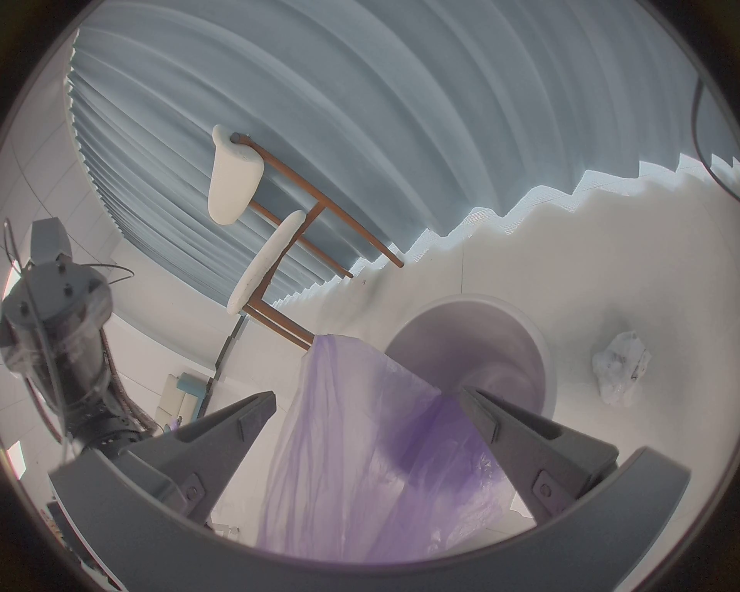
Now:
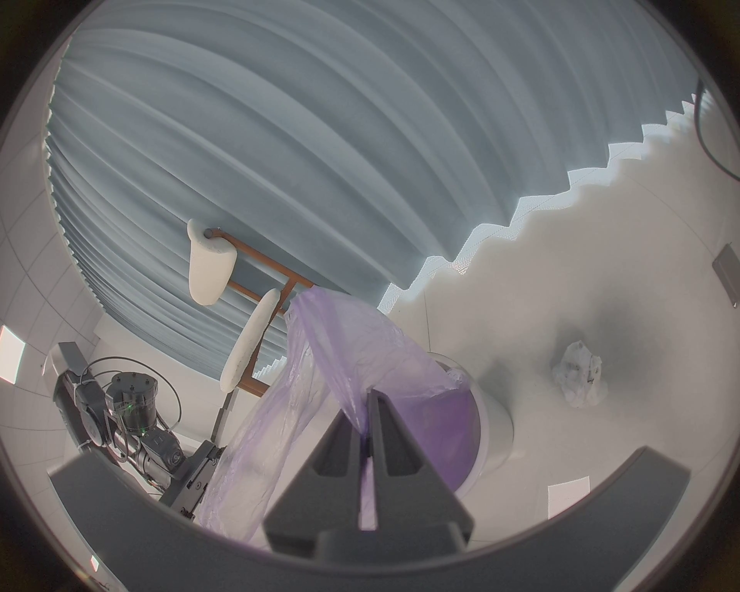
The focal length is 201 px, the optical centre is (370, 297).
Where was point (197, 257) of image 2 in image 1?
[219, 165]
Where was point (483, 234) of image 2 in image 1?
[541, 197]
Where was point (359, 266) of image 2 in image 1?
[396, 202]
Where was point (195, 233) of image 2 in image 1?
[220, 137]
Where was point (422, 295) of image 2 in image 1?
[460, 246]
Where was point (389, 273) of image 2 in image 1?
[430, 214]
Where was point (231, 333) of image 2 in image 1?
[246, 260]
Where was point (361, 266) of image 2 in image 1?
[399, 203]
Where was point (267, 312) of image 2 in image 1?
[288, 232]
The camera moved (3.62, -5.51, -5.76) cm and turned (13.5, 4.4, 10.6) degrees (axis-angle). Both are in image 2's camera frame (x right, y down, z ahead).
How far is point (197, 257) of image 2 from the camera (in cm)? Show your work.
Match in image 1: (219, 165)
Lens distortion: too large to triangulate
Estimated depth ≈ 60.7 cm
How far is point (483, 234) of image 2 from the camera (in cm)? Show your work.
Match in image 1: (541, 197)
Lens distortion: too large to triangulate
Estimated depth ≈ 64.0 cm
